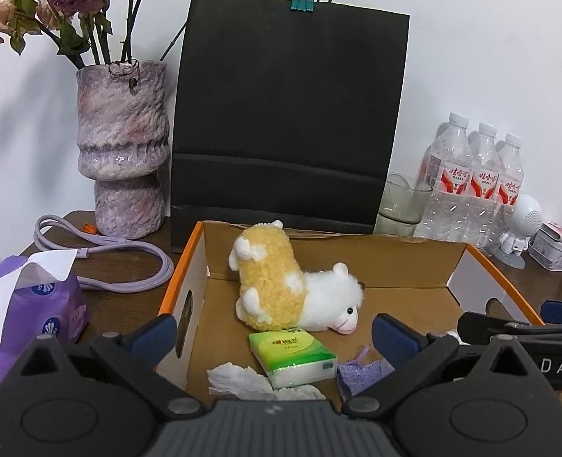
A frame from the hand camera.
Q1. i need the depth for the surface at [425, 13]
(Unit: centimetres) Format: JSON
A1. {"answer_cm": 35.1}

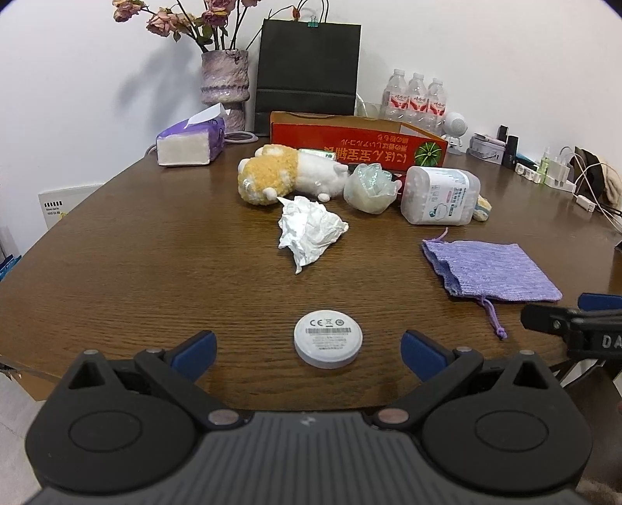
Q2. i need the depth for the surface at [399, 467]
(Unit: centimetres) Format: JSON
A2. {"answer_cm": 4.3}

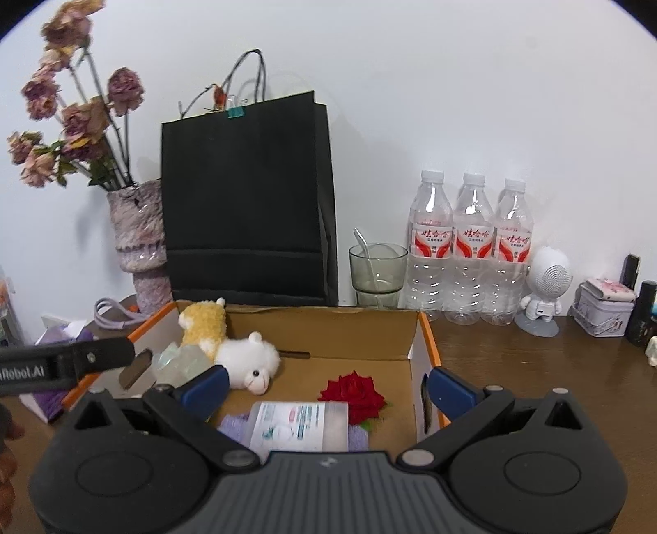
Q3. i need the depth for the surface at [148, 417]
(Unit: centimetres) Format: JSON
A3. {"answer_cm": 7.4}

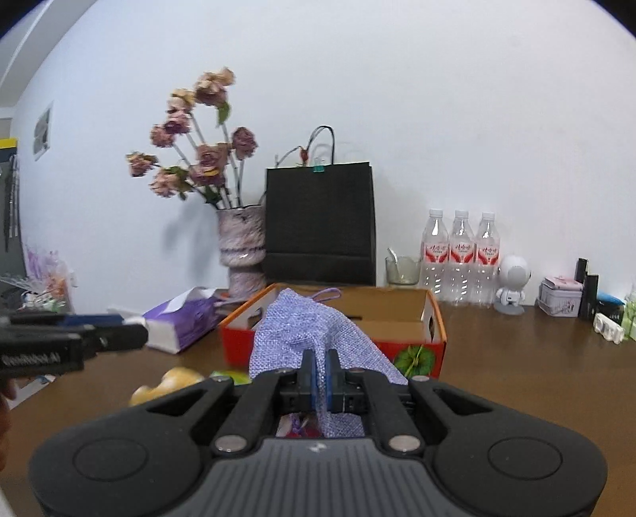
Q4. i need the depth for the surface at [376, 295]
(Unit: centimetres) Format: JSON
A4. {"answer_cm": 59.5}

